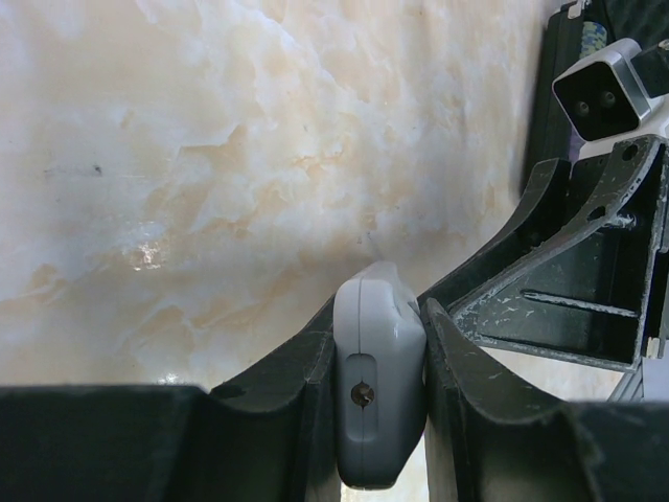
depth from camera for the spot at pixel (273, 161)
Give it in cm. Round it.
=> 19
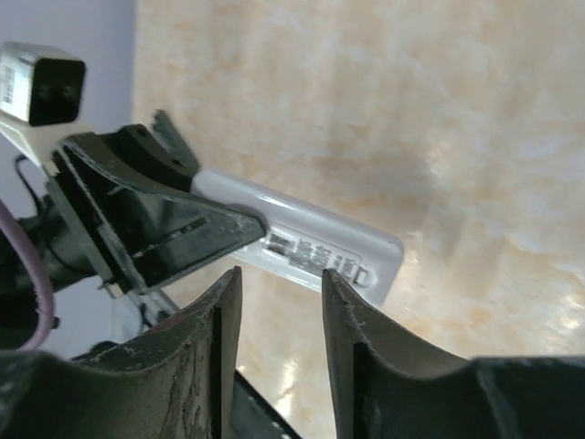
depth from camera for the spot at pixel (528, 144)
Give it in cm. Round it.
=> 22
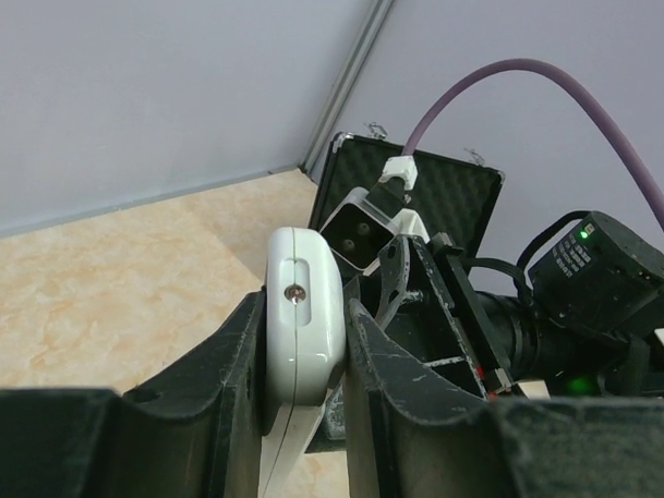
depth from camera for the spot at pixel (402, 137)
Give it in cm. Round it.
=> 88
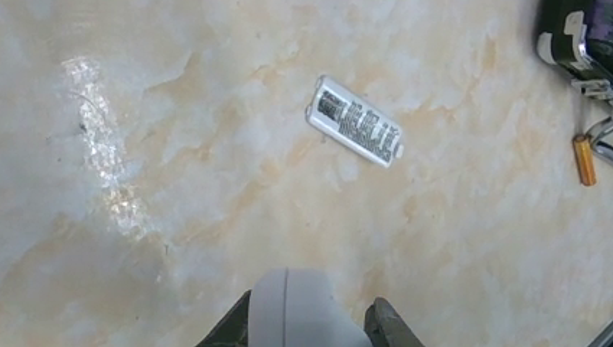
depth from camera for the spot at pixel (488, 271)
Give it in cm. Round it.
=> 41
